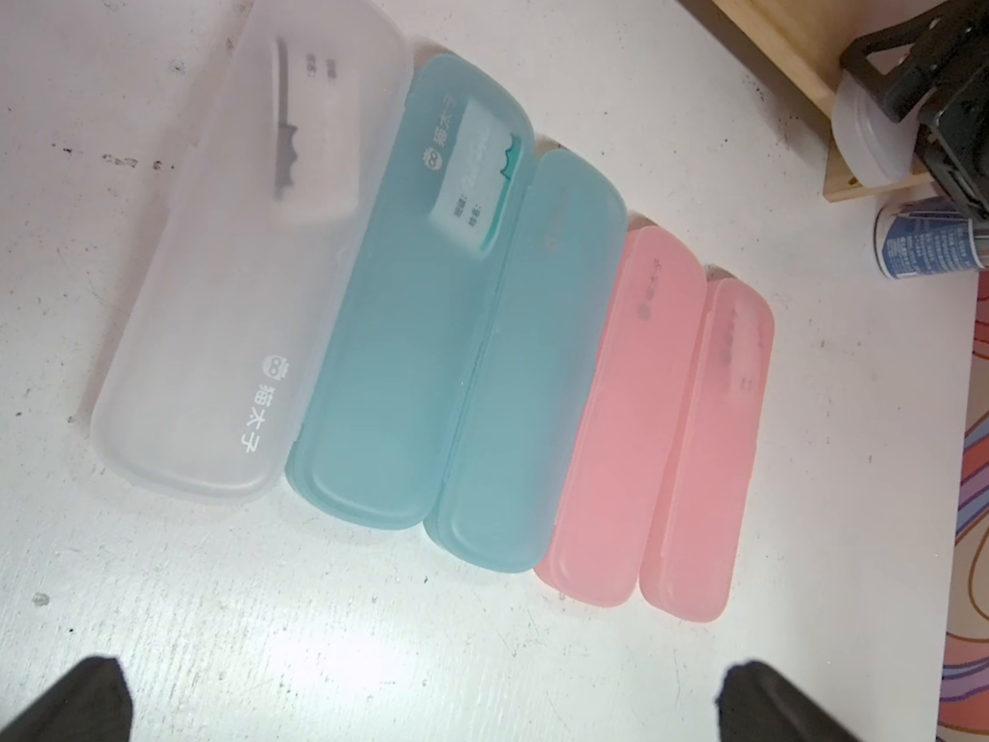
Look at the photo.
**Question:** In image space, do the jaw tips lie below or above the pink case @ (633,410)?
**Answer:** below

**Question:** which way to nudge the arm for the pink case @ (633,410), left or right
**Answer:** right

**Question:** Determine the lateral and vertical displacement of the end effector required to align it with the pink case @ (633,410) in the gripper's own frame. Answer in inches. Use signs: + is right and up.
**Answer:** [5, -4]

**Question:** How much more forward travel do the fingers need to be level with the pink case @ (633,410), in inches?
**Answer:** 10

